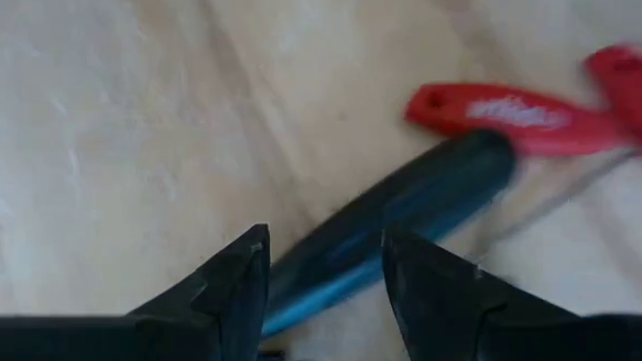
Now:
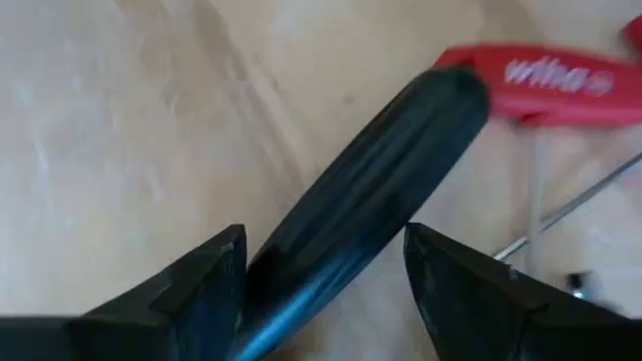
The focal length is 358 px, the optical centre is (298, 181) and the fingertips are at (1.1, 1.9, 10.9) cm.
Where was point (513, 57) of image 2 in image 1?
[479, 95]
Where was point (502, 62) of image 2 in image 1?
[470, 98]
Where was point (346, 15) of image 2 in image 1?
[342, 42]
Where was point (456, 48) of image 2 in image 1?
[430, 85]
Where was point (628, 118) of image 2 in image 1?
[574, 151]
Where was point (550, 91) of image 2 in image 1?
[506, 125]
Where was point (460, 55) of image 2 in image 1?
[433, 90]
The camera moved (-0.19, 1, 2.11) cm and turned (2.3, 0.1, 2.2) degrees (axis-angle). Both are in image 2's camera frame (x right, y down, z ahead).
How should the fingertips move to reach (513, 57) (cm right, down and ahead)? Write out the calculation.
Same point in image 1: (479, 95)
Lens distortion: small
Without the rotation = (479, 95) rotated by (-2.3, -0.1, -2.2) degrees = (473, 103)
Shift in y = 103 - 57 = 46 px
Pixels from centre = 103 - 181 = -78 px
Depth = (focal length * move down - pixels from centre * move ahead) / shift = (358 * 1 - (-78) * 2.11) / 46 = (358 - (-164.58)) / 46 = 522.58 / 46 = 11.4 cm
Right of the camera = (x - centre x) * depth / focal length = (513 - 298) * 11.4 / 358 = 6.8 cm
Down from the camera = (y - centre y) * depth / focal length = (57 - 181) * 11.4 / 358 = -3.9 cm
From the fingertips = (right, down, depth) - fingertips = (6.8, -3.9, 11.4) - (1.1, 1.9, 10.9) = (5.7, -5.8, 0.5) cm
Between the fingers? no
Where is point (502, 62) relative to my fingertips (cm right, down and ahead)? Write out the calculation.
Same point in image 1: (470, 98)
Lens distortion: small
Without the rotation = (470, 98) rotated by (-2.3, -0.1, -2.2) degrees = (465, 107)
Shift in y = 107 - 62 = 45 px
Pixels from centre = 107 - 181 = -74 px
Depth = (focal length * move down - pixels from centre * move ahead) / shift = (358 * 1 - (-74) * 2.11) / 45 = (358 - (-156.14)) / 45 = 514.14 / 45 = 11.4 cm
Right of the camera = (x - centre x) * depth / focal length = (502 - 298) * 11.4 / 358 = 6.5 cm
Down from the camera = (y - centre y) * depth / focal length = (62 - 181) * 11.4 / 358 = -3.8 cm
From the fingertips = (right, down, depth) - fingertips = (6.5, -3.8, 11.4) - (1.1, 1.9, 10.9) = (5.4, -5.7, 0.5) cm
Between the fingers? no
